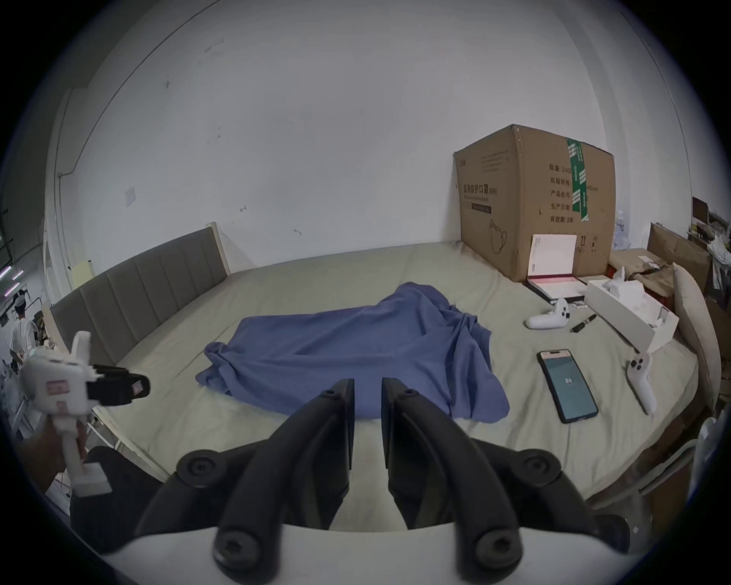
Question: Give the range difference of point (x=304, y=321) relative to point (x=333, y=369).
1: 17 centimeters 2: 8 centimeters 3: 11 centimeters 4: 24 centimeters
Answer: 1: 17 centimeters

Question: how far away is point (x=404, y=372) from the camera in this shot
1: 5 centimeters 2: 9 centimeters 3: 34 centimeters 4: 18 centimeters
Answer: 3: 34 centimeters

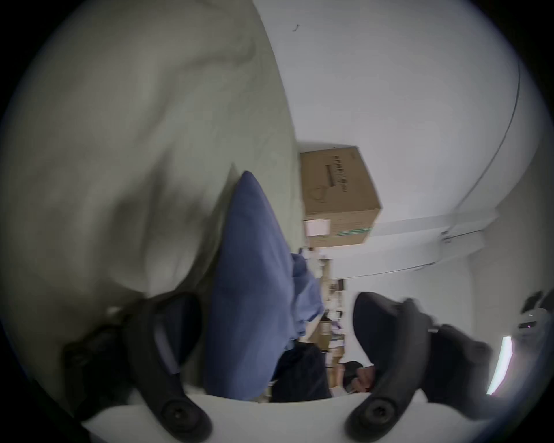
Question: how far away is point (x=410, y=244) from the camera in this shot
1: 128 centimeters 2: 247 centimeters 3: 478 centimeters 4: 66 centimeters
Answer: 2: 247 centimeters

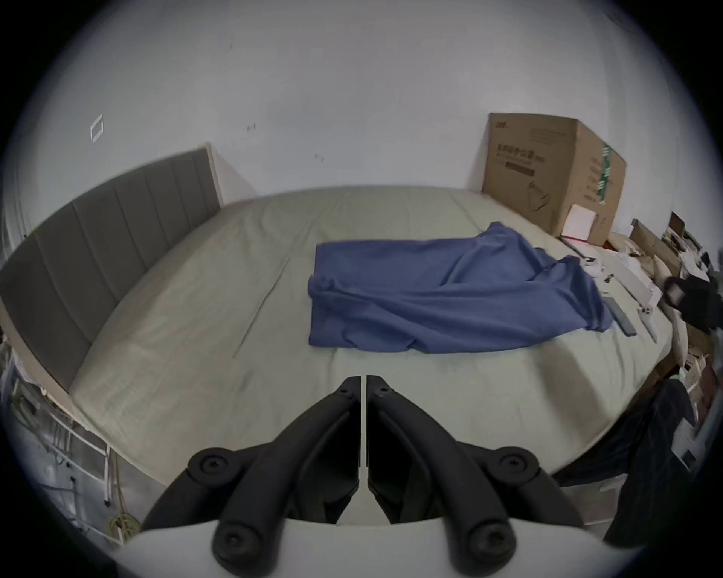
Question: how far away is point (x=461, y=400) from the camera in this shot
1: 4 centimeters 2: 20 centimeters 3: 12 centimeters 4: 7 centimeters
Answer: 2: 20 centimeters

